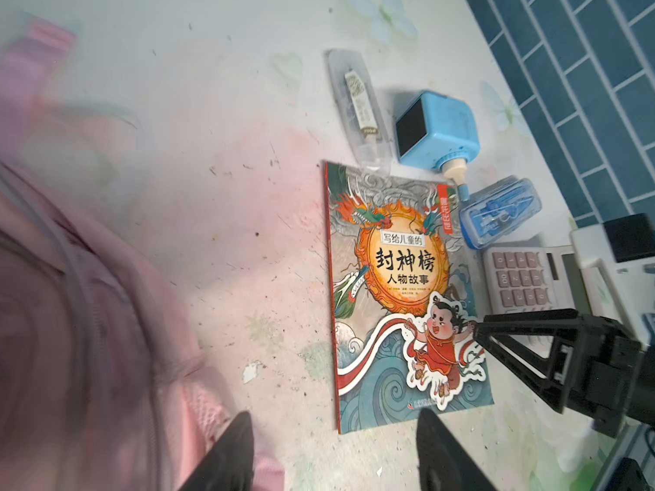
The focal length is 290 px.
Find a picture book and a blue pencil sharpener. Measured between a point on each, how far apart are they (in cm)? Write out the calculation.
Picture book: pixel (409, 355), depth ≈ 28.8 cm
Blue pencil sharpener: pixel (438, 141), depth ≈ 30.6 cm
Difference across the image ≈ 20.6 cm
Depth difference = 30.6 - 28.8 = 1.8 cm
Total distance = √(difference across the image² + depth difference²) = √(20.6² + 1.8²) = 20.7 cm
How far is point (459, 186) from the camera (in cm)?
37.7
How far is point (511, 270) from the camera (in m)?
0.356
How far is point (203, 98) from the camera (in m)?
0.265
